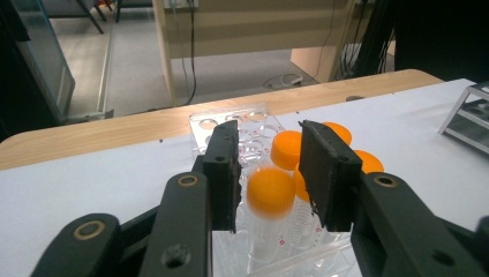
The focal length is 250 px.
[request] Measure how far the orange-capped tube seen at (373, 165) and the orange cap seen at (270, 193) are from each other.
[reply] Around 0.047 metres.
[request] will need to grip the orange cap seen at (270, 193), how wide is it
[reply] I'd put it at 0.019 metres.
